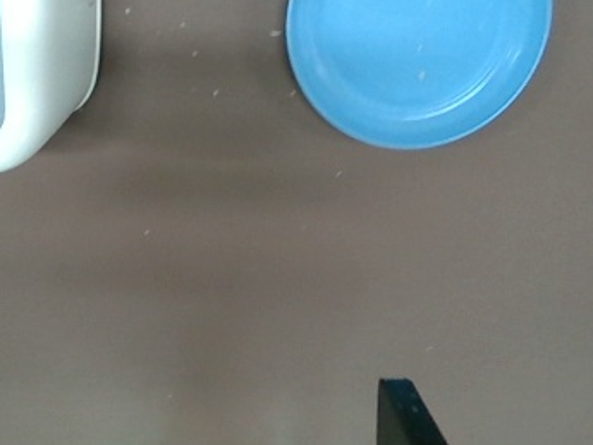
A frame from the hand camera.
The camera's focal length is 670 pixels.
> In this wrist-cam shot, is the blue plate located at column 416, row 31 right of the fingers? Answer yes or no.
yes
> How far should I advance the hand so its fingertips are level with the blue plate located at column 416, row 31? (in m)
0.368 meters
